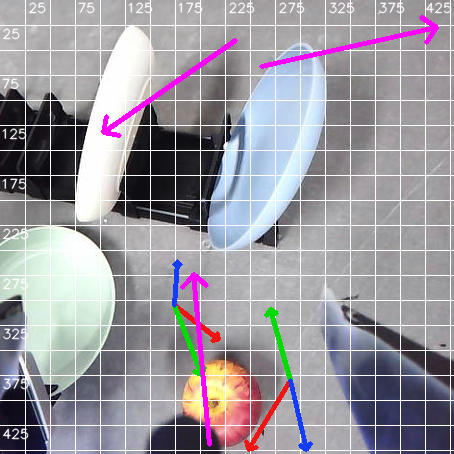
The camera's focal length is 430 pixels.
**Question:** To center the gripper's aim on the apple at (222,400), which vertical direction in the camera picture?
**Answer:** To point right at the apple at (222,400), the image-frame shift for the gripper is down.

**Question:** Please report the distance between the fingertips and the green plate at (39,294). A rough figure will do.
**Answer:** Measured from the fingertips, the green plate at (39,294) is 41 centimetres away.

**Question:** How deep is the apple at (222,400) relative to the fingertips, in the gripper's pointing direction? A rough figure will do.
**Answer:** Looking down the gripper's axis, the fingertips are behind the apple at (222,400) by 17 centimetres.

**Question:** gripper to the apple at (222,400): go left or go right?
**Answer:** In this image, the apple at (222,400) sits on the gripper's right.

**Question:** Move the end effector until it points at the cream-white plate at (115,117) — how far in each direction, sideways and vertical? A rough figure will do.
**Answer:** Lining the jaws up with the cream-white plate at (115,117) requires a translation of 5 centimetres to the left and 3 centimetres up.

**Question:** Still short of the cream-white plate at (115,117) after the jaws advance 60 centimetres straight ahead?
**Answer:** No

